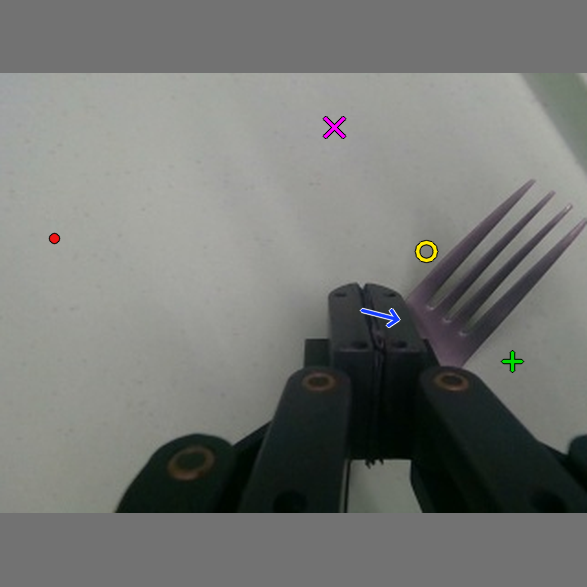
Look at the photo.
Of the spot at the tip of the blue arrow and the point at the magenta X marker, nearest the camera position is the spot at the tip of the blue arrow.
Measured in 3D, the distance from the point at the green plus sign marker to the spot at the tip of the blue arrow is 52 millimeters.
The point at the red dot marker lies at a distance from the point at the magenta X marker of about 89 millimeters.
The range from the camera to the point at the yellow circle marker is 116 millimeters.
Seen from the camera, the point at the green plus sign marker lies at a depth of 110 millimeters.
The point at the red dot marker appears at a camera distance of 120 millimeters.
